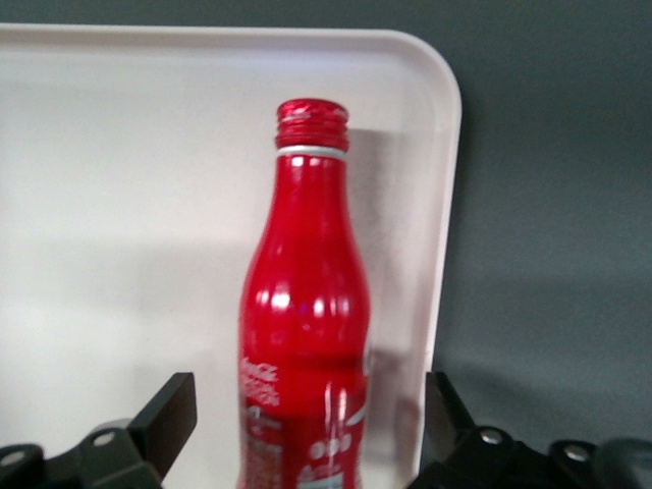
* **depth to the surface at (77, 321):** 0.218 m.
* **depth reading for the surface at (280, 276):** 0.146 m.
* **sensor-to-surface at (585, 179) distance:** 0.174 m.
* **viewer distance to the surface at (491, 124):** 0.180 m.
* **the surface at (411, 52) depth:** 0.181 m.
